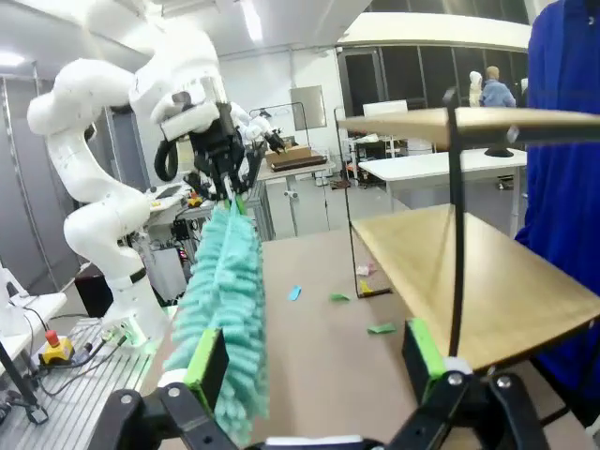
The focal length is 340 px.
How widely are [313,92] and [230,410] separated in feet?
19.83

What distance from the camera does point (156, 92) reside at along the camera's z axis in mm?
481

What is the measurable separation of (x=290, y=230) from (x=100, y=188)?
111.84 inches

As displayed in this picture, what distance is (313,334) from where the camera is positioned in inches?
22.26

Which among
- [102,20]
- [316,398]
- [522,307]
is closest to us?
[522,307]

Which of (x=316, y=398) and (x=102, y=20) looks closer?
(x=316, y=398)

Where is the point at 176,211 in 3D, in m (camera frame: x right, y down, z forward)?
(-0.888, -0.162, 2.302)

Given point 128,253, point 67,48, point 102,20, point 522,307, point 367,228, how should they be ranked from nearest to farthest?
point 522,307 → point 367,228 → point 128,253 → point 102,20 → point 67,48

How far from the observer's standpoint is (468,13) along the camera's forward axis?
15.832 ft

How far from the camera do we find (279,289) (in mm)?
739

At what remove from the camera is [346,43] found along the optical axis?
17.428 feet

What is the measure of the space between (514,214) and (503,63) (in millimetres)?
5267

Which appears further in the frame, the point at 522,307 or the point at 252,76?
the point at 252,76

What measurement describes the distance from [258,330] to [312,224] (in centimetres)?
337.1

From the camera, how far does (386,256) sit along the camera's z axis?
439 millimetres

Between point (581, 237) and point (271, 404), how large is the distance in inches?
21.95

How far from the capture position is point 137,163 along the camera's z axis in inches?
208.90

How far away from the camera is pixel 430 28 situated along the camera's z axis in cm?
502.6

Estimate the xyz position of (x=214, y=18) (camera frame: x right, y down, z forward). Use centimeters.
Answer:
(-99.9, -249.2, 325.5)

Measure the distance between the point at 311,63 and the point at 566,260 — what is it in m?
5.85

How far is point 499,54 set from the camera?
527.8 centimetres

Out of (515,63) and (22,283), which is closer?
(22,283)

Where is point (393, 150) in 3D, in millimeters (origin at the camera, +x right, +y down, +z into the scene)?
(1507, -1361, 5242)
